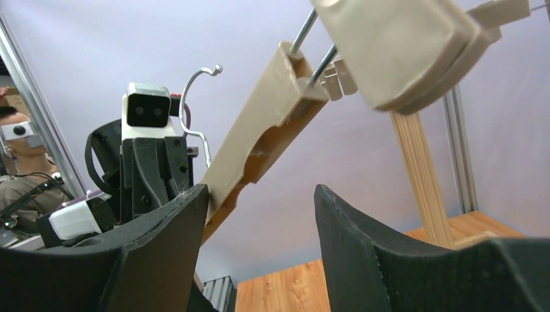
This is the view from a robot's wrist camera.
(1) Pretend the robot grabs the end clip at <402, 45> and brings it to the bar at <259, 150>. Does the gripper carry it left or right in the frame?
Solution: left
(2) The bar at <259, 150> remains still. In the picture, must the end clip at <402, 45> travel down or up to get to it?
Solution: down
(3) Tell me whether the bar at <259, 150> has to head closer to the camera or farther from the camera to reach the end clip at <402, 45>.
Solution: closer
